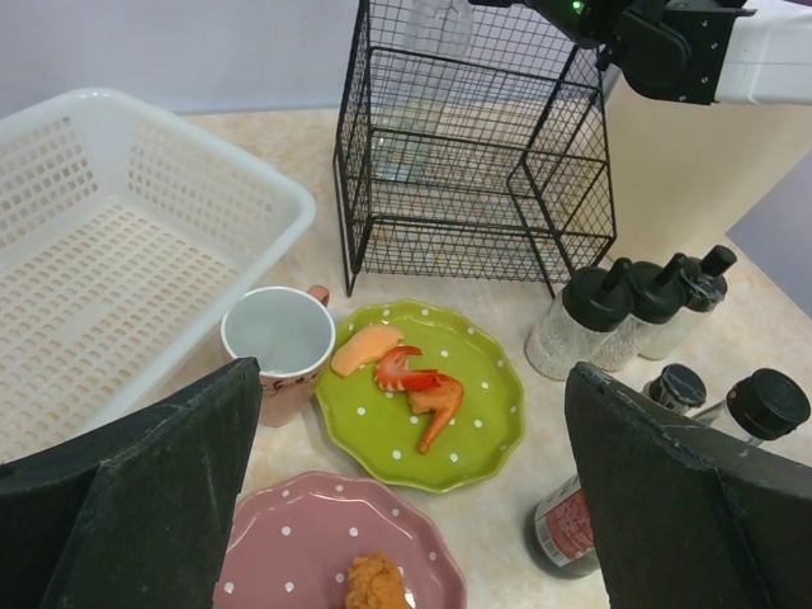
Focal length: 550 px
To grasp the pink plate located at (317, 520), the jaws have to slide left.
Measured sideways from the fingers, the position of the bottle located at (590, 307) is 0.164 meters to the right.
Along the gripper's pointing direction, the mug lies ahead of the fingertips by 0.191 meters.
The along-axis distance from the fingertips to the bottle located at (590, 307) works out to 0.233 meters.
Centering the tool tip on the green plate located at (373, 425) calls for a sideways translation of 0.029 meters to the left.
